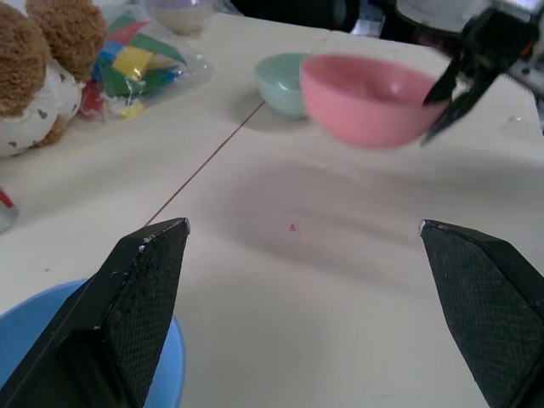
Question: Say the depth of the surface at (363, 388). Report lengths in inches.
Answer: about 8.4 inches

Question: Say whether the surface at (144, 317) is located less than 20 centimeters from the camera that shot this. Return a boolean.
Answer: true

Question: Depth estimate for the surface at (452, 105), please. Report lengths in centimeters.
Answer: about 28.3 centimeters

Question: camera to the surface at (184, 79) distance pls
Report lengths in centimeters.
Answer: about 47.8 centimeters

